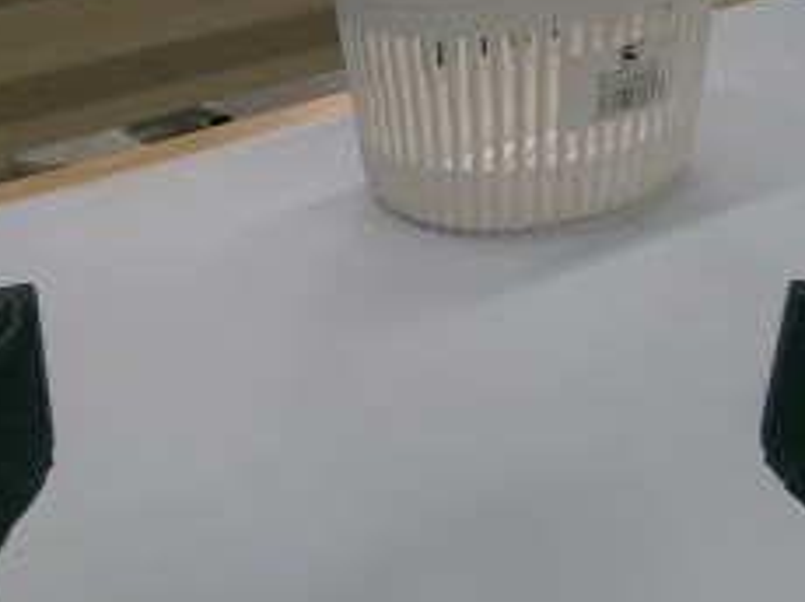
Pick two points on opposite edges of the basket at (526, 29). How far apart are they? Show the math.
Physical size ≈ 14.4 cm
Opposite edges: (338, 12), (700, 71)
Size in the image = √((700 − 338)² + (71 − 12)²) = 367 px
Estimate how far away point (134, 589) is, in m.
0.185
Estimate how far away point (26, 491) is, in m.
0.085
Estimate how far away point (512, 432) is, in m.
0.214
